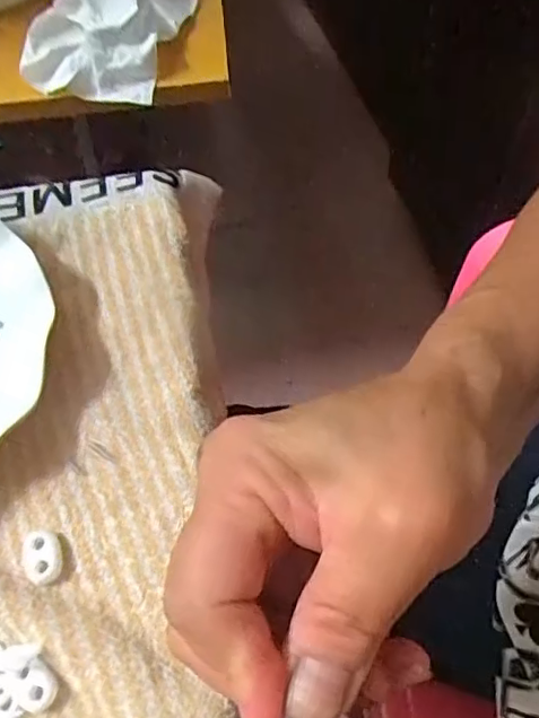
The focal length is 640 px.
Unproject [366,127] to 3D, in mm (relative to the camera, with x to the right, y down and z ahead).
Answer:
(103, -246, 686)

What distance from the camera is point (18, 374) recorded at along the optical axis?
30.1 centimetres

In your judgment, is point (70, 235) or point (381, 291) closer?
point (70, 235)

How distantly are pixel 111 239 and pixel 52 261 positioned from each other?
3.3 centimetres

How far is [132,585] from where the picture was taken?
267 millimetres

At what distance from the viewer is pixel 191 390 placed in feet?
1.02

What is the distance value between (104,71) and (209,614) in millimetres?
368

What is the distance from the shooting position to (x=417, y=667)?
0.17m

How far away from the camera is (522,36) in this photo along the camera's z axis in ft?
1.60

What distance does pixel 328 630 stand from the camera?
0.495 feet

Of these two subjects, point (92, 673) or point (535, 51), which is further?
point (535, 51)

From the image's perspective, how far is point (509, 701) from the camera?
0.904 feet

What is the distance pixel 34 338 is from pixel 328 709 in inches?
8.83

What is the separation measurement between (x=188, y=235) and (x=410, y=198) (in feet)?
1.58

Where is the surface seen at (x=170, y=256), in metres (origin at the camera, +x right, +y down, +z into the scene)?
(-0.053, -0.055, 0.348)

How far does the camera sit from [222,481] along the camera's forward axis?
0.527ft

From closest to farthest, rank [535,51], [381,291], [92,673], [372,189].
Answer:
1. [92,673]
2. [535,51]
3. [372,189]
4. [381,291]

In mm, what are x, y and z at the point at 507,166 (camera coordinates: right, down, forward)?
(253, -204, 680)

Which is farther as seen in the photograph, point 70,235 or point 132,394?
point 70,235

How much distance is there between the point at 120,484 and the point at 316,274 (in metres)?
0.62

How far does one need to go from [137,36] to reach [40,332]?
23.5 centimetres

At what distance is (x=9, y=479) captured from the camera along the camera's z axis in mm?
293

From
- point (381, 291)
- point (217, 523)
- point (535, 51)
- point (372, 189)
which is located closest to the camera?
point (217, 523)
